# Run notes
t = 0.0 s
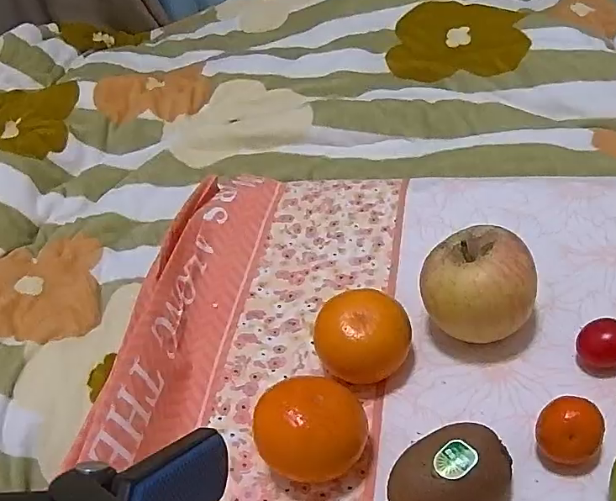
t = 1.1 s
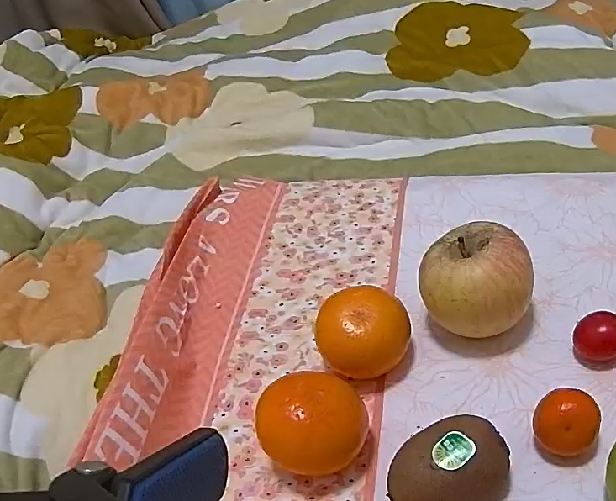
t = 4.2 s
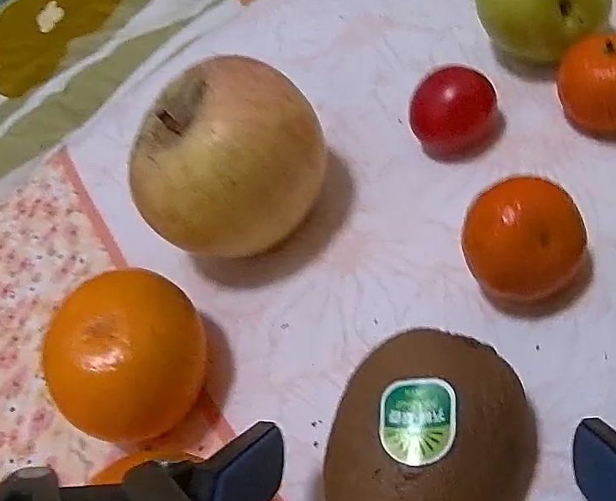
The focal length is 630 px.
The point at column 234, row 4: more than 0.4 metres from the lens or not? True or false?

true

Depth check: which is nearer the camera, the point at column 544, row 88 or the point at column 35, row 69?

the point at column 544, row 88

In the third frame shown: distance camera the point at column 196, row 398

approx. 0.203 metres

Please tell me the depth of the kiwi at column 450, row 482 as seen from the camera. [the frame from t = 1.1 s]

approx. 0.285 metres

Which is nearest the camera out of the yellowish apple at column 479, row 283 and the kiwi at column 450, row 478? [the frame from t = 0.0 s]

the kiwi

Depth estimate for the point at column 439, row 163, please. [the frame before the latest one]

approx. 0.862 metres

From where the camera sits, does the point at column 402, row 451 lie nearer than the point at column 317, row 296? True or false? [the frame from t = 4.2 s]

true

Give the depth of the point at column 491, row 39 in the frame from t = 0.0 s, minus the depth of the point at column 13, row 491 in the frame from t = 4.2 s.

0.923 metres

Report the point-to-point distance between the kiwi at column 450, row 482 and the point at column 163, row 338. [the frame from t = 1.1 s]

approx. 0.213 metres

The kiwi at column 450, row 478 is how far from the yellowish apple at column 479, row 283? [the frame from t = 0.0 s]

approx. 0.117 metres

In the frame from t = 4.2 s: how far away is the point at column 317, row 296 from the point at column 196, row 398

approx. 0.055 metres

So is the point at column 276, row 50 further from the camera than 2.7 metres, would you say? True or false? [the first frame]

false

